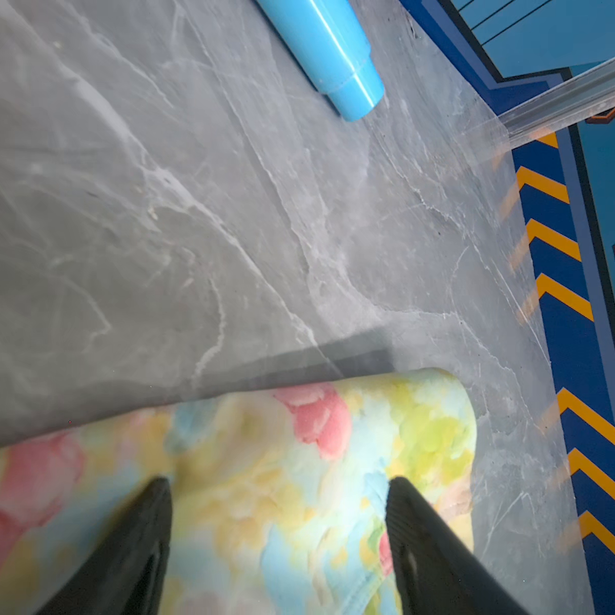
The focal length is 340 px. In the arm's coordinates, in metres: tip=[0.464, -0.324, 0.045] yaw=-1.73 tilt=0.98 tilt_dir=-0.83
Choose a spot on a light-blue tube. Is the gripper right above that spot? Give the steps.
Light-blue tube: pixel (323, 47)
Where the gripper would land: (248, 491)
Gap right in the image ≈ 0.029 m
Gap up in the image ≈ 0.168 m
Image right, in the arm's axes = (cos(yaw), sin(yaw)) = (cos(-1.73), sin(-1.73)) = (-0.159, -0.987)
Image up, in the arm's axes = (-sin(yaw), cos(yaw)) = (0.987, -0.159)
Move = gap right * image right + gap up * image up = 0.029 * (-0.159, -0.987) + 0.168 * (0.987, -0.159) = (0.161, -0.055) m
Goal = tip + move = (0.464, -0.324) + (0.161, -0.055) = (0.625, -0.379) m
Distance to move = sqrt(0.161^2 + (-0.055)^2) = 0.170 m
Lined up (within 0.02 m)? 0.170 >= 0.02, so no
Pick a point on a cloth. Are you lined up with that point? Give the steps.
Cloth: pixel (238, 442)
Where the gripper would land: (248, 491)
Gap right in the image ≈ -0.004 m
Gap up in the image ≈ 0.014 m
Image right, in the arm's axes = (cos(yaw), sin(yaw)) = (cos(-1.73), sin(-1.73)) = (-0.159, -0.987)
Image up, in the arm's axes = (-sin(yaw), cos(yaw)) = (0.987, -0.159)
Move = gap right * image right + gap up * image up = -0.004 * (-0.159, -0.987) + 0.014 * (0.987, -0.159) = (0.014, 0.002) m
Goal = tip + move = (0.464, -0.324) + (0.014, 0.002) = (0.478, -0.322) m
Distance to move = sqrt(0.014^2 + 0.002^2) = 0.014 m
Lined up (within 0.02 m)? 0.014 < 0.02, so yes
